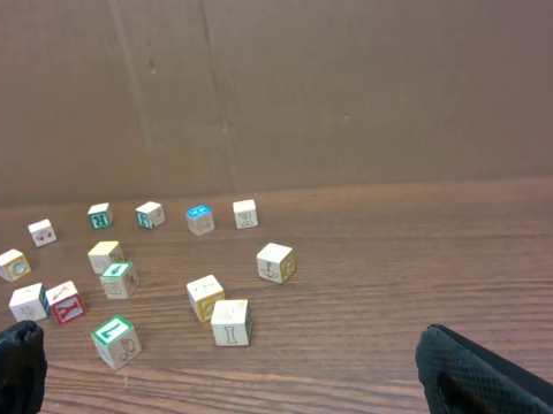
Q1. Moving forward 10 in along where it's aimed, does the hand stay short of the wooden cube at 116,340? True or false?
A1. false

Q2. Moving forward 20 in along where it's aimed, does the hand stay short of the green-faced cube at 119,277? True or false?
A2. false

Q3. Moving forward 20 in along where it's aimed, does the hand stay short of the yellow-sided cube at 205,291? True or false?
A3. false

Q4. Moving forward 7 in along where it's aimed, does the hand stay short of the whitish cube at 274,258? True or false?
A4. true

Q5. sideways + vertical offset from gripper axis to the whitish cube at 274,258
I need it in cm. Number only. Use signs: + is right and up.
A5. [3.6, -14.8]

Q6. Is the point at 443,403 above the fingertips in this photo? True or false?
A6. false

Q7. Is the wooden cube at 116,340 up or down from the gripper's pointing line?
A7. down

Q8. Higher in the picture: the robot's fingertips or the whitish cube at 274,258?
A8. the whitish cube at 274,258

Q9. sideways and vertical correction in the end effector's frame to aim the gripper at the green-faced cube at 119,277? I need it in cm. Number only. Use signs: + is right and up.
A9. [-13.7, -17.5]

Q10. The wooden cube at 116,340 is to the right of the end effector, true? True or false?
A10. false

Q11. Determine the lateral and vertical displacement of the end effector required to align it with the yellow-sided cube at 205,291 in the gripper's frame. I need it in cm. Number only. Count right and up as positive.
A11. [-3.5, -15.9]

